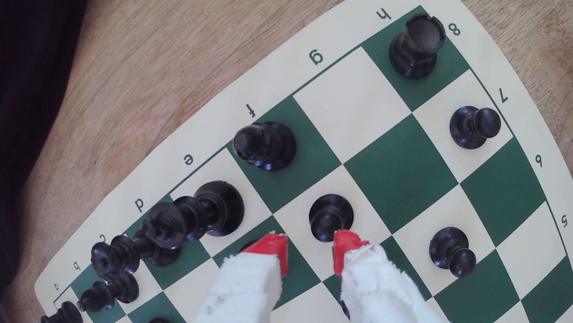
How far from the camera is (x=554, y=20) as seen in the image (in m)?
0.137

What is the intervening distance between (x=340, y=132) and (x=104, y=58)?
0.141 m

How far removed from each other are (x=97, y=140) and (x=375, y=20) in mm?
159

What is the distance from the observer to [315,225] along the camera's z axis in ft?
0.472

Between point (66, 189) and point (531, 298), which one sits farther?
point (66, 189)

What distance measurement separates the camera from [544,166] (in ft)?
0.467

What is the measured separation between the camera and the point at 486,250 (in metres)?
0.148

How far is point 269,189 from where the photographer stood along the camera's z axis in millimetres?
162

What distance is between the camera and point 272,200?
6.38 inches

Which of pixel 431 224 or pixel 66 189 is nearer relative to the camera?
pixel 431 224

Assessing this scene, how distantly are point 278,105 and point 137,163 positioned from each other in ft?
0.260

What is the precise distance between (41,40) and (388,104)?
196 millimetres

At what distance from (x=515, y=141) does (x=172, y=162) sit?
16.5 centimetres

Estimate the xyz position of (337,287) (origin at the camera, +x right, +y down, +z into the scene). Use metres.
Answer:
(0.017, 0.053, 0.159)

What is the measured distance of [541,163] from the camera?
143 millimetres

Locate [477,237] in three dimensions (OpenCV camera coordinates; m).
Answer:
(0.081, 0.032, 0.149)

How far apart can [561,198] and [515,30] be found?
0.089 meters

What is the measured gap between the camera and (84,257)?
0.181 meters

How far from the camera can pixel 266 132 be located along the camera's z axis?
130mm

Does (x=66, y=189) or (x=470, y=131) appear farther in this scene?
(x=66, y=189)

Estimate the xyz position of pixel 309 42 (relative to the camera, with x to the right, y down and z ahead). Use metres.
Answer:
(0.004, -0.057, 0.158)
